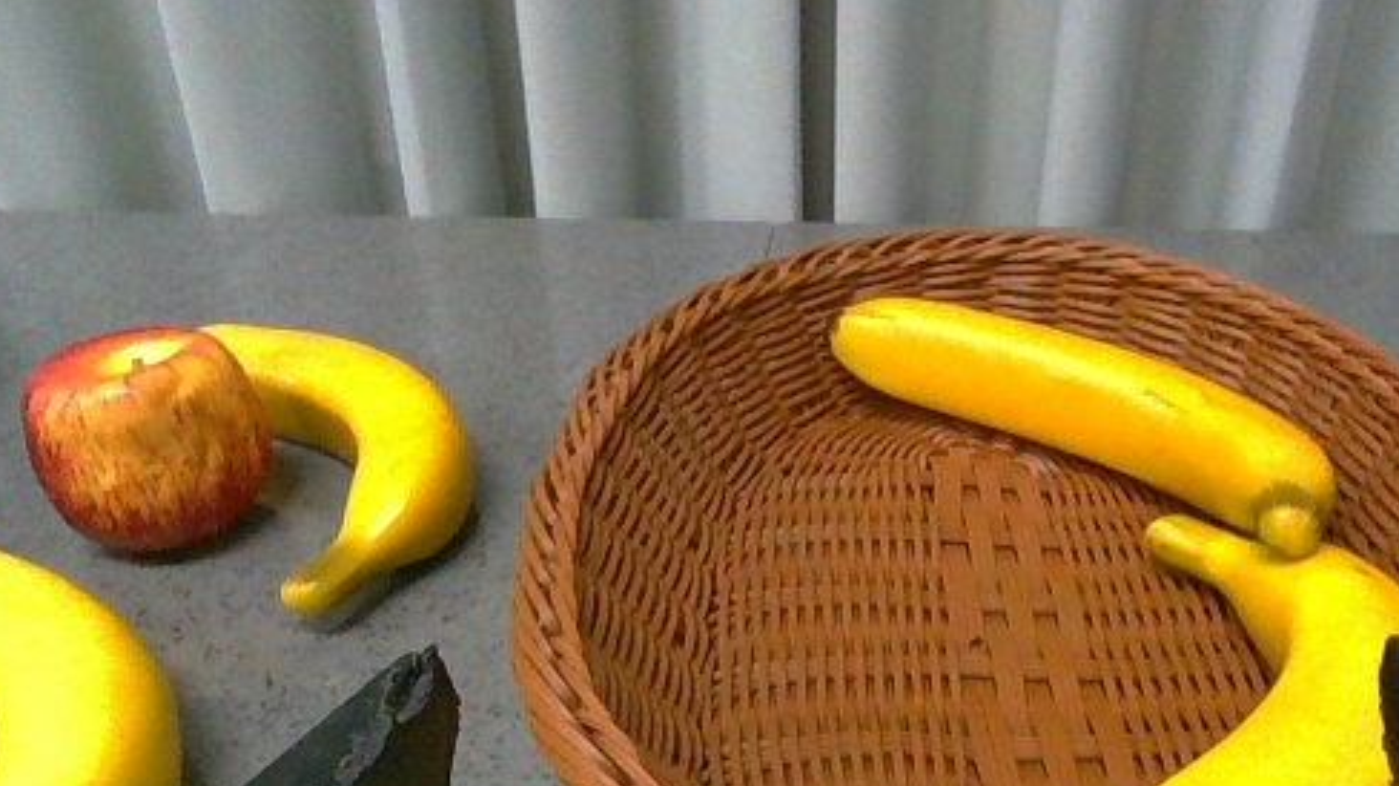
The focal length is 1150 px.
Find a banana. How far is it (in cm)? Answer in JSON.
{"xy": [1090, 397], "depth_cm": 38.1}
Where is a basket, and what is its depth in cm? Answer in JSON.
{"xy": [855, 646], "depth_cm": 32.7}
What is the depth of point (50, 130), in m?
0.64
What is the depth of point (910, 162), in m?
0.66
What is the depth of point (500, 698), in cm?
32.1
